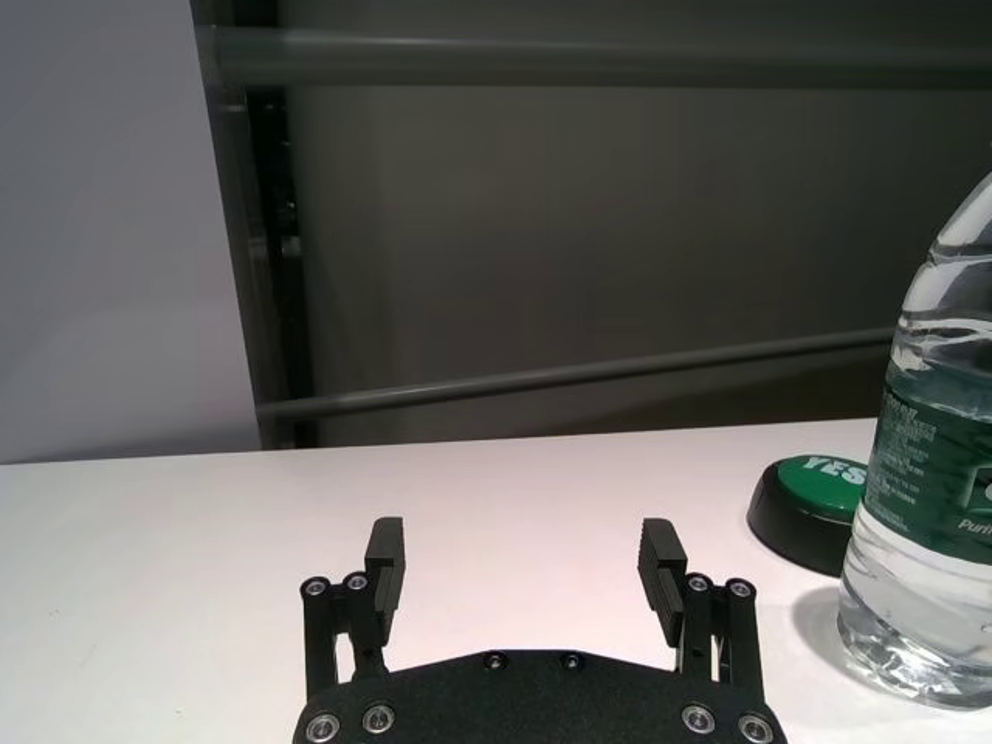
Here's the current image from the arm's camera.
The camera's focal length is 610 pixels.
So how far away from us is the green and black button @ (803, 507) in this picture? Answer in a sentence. The range from the camera to the green and black button @ (803, 507) is 32.2 centimeters.
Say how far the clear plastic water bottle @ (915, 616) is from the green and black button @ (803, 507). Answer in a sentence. The clear plastic water bottle @ (915, 616) and the green and black button @ (803, 507) sit about 9.0 centimeters from each other.
